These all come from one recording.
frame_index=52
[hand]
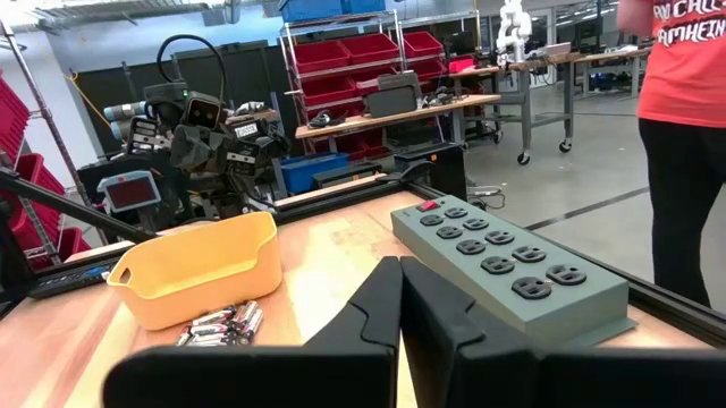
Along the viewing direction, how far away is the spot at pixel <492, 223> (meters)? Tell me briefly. Maybe 0.477 meters.
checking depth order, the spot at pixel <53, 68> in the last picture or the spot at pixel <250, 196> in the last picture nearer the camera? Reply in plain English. The spot at pixel <250, 196> in the last picture, I think.
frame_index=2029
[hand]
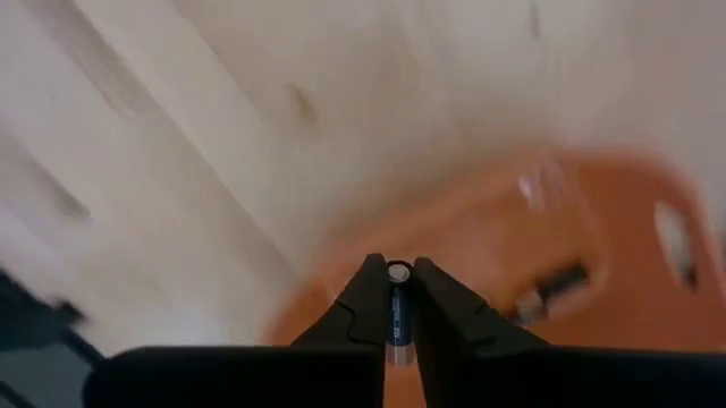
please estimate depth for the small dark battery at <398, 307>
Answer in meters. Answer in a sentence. It's 0.099 meters away.
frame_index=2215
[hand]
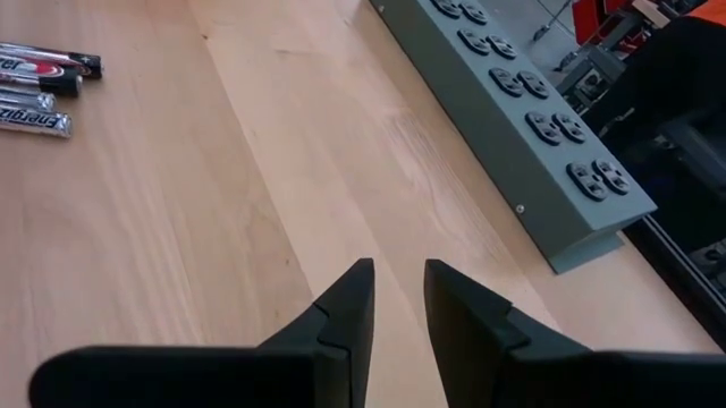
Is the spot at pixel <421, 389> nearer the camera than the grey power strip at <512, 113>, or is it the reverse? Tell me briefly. Closer: the spot at pixel <421, 389>
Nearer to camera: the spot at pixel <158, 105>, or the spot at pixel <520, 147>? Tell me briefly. Going with the spot at pixel <158, 105>.
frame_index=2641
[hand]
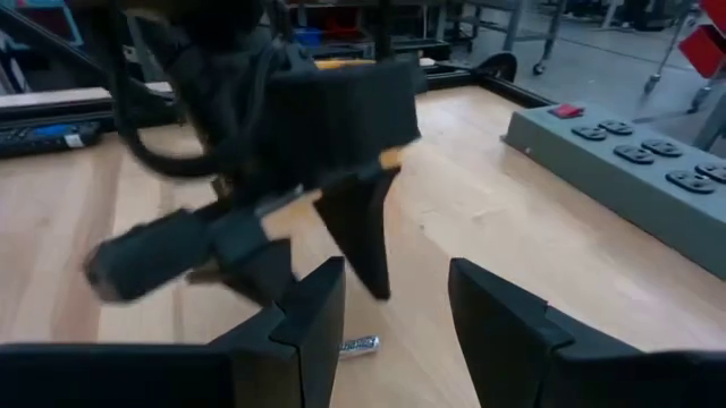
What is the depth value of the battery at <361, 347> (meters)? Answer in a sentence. It's about 0.217 meters away.
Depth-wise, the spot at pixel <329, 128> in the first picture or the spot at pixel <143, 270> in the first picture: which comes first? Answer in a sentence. The spot at pixel <143, 270> in the first picture is closer.
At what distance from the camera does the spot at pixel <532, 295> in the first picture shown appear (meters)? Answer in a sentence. I'd estimate 0.324 meters.
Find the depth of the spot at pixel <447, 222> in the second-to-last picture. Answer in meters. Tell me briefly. Approximately 0.236 meters.
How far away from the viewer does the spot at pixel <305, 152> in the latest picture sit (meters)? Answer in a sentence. I'd estimate 0.154 meters.
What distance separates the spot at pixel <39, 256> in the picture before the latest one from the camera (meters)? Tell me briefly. Close to 0.130 meters.
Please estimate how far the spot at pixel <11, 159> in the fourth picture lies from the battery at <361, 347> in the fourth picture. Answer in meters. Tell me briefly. ~0.422 meters
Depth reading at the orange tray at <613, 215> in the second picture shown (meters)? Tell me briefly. 0.233 meters.
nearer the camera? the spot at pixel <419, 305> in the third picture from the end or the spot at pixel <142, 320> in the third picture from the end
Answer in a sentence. The spot at pixel <419, 305> in the third picture from the end is the nearer one.
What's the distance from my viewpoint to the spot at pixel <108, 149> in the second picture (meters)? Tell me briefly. Approximately 0.228 meters.
